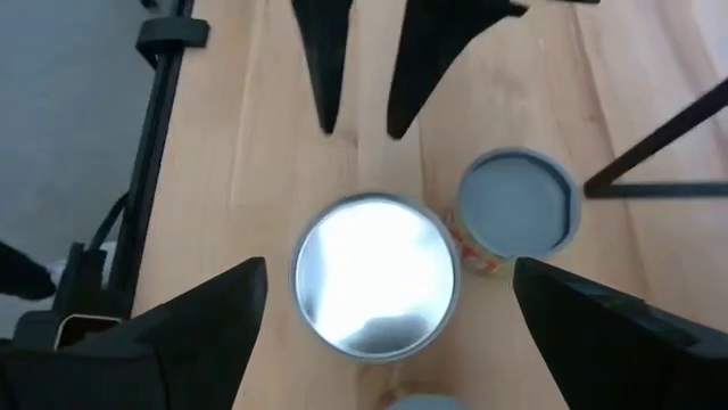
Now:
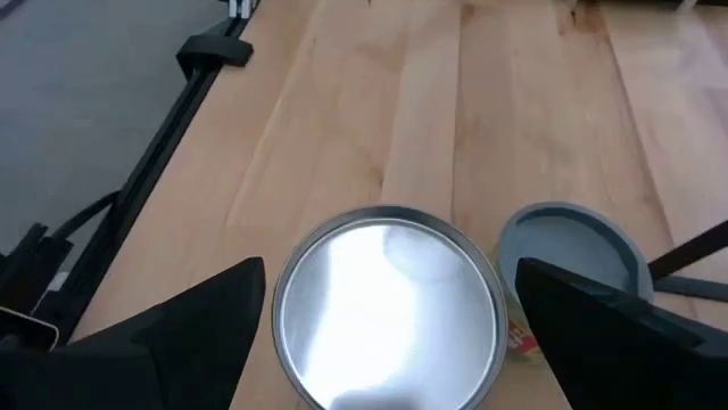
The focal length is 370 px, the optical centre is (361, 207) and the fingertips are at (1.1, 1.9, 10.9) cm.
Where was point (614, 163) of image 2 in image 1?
[563, 86]
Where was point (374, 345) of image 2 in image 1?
[370, 298]
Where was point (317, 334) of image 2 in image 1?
[324, 296]
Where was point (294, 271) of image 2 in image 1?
[300, 252]
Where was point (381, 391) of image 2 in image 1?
[379, 327]
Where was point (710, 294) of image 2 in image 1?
[642, 193]
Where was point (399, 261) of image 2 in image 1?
[379, 234]
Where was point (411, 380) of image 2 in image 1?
[398, 313]
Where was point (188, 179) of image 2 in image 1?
[185, 170]
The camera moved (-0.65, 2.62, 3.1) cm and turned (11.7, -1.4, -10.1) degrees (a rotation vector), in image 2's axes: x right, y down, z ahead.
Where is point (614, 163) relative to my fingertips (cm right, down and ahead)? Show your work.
Match in image 1: (563, 86)
Lens distortion: small
Without the rotation = (563, 86) rotated by (-11.7, 1.4, 10.1) degrees = (579, 201)
Shift in y = 201 − 163 = 38 px
Pixels from centre = 201 − 207 = -6 px
Depth = (focal length × move down − pixels from centre × move ahead) ÷ shift = (370 × 2.62 − (-6) × 3.1) ÷ 38 = (969.4 − (-18.6)) ÷ 38 = 988 ÷ 38 = 26.0 cm
Right of the camera ≈ 18.0 cm
Down from the camera ≈ -3.1 cm
From the fingertips = (right, down, depth) − fingertips = (18.0, -3.1, 26.0) − (1.1, 1.9, 10.9) = (16.9, -5.0, 15.1) cm
Between the fingers? no
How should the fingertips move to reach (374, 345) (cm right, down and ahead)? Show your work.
Match in image 1: (370, 298)
Lens distortion: small
Without the rotation = (370, 298) rotated by (-11.7, 1.4, 10.1) degrees = (356, 384)
Shift in y = 384 − 345 = 39 px
Pixels from centre = 384 − 207 = 177 px
Depth = (focal length × move down − pixels from centre × move ahead) ÷ shift = (370 × 2.62 − 177 × 3.1) ÷ 39 = (969.4 − 548.7) ÷ 39 = 420.7 ÷ 39 = 10.8 cm
Right of the camera = (x − centre x) × depth ÷ focal length = (374 − 361) × 10.8 ÷ 370 = 0.4 cm
Down from the camera = (y − centre y) × depth ÷ focal length = (345 − 207) × 10.8 ÷ 370 = 4.0 cm
From the fingertips = (right, down, depth) − fingertips = (0.4, 4.0, 10.8) − (1.1, 1.9, 10.9) = (-0.7, 2.1, -0.1) cm
Between the fingers? no
